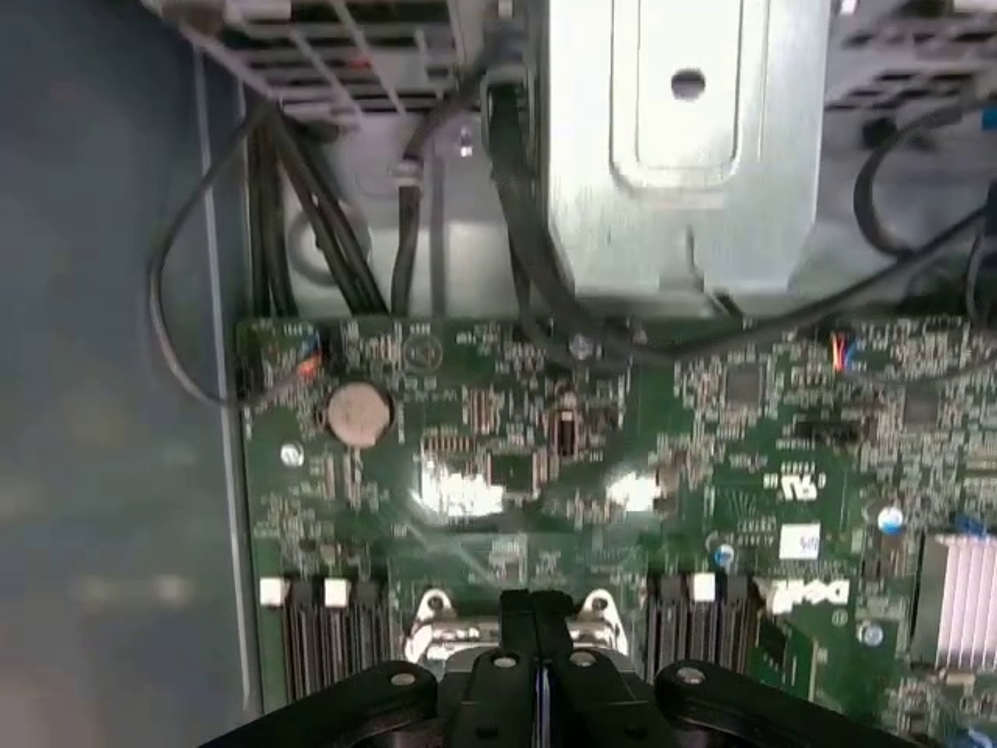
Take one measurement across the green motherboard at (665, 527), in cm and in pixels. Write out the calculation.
Real span ≈ 24.1 cm
Edges: (250, 527), (986, 527)
Span in the image = 986 - 250 = 736 px
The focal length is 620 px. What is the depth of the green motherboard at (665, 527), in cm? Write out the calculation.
Distance = focal length * real span / span in the image = 620 * 24.1 / 736 = 20.3 cm
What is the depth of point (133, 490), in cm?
14.8
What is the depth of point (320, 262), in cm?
20.8
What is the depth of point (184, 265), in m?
0.170
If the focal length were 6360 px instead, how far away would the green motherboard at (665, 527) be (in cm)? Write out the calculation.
Distance = focal length * real span / span in the image = 6360 * 24.1 / 736 = 208.3 cm
